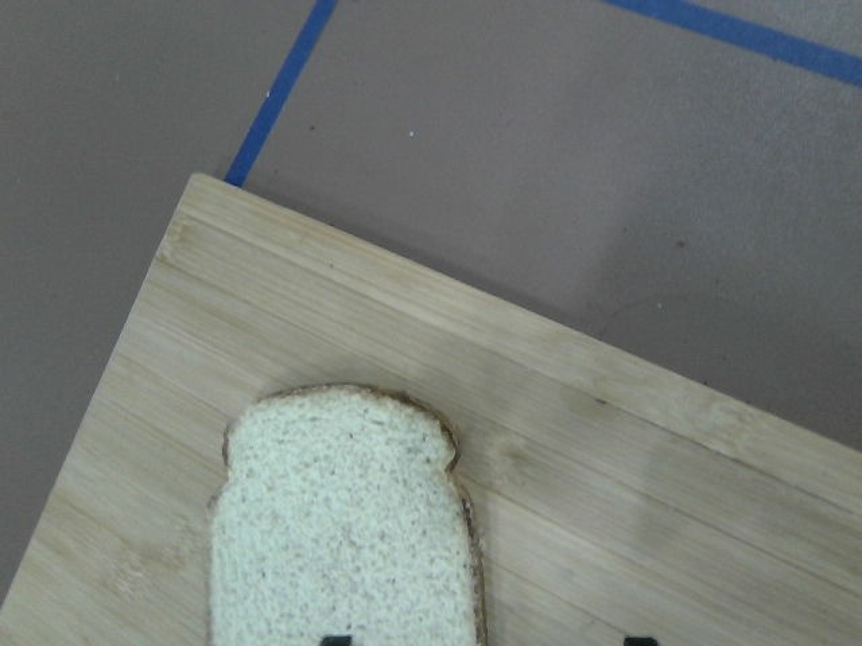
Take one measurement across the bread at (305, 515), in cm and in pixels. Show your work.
Actual size ~ 9.9 cm
Edges: (213, 515), (470, 515)
Size in pixels = 470 - 213 = 257 px
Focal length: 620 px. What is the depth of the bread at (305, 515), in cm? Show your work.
Depth = focal length * actual size / size in pixels = 620 * 9.9 / 257 = 23.9 cm
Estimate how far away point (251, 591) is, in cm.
23.0
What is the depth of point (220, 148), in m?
0.284
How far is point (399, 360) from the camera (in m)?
0.237
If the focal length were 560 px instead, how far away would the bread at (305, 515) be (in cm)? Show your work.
Depth = focal length * actual size / size in pixels = 560 * 9.9 / 257 = 21.6 cm
